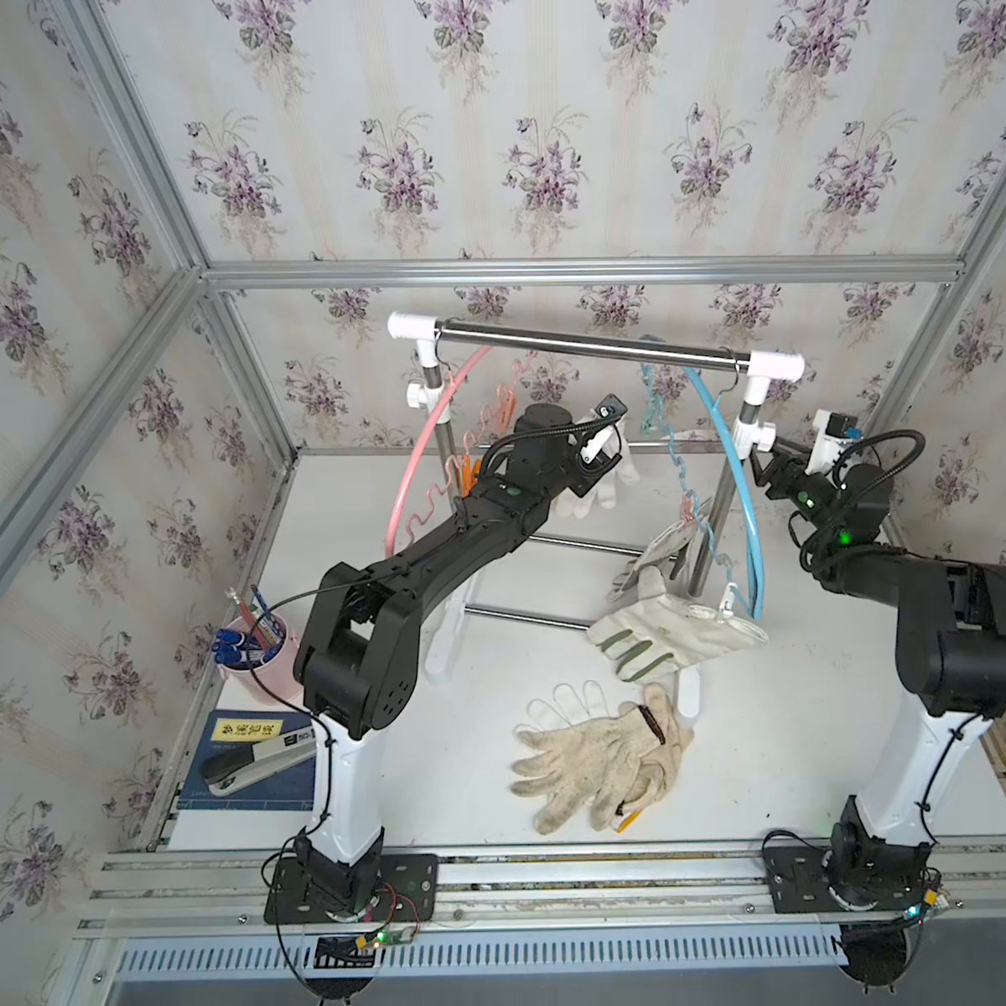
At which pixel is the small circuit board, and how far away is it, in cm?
(360, 953), 73.2 cm
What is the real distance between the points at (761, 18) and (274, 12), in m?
0.592
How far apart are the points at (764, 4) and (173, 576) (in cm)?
112.3
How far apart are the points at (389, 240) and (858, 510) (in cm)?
78.8
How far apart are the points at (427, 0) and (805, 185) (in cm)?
56.5
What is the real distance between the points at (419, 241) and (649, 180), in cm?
36.2
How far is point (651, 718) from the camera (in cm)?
86.4
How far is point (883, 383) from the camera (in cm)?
117.3
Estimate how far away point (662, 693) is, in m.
0.893
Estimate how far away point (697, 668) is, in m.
0.895
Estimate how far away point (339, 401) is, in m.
1.190
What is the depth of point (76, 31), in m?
0.710
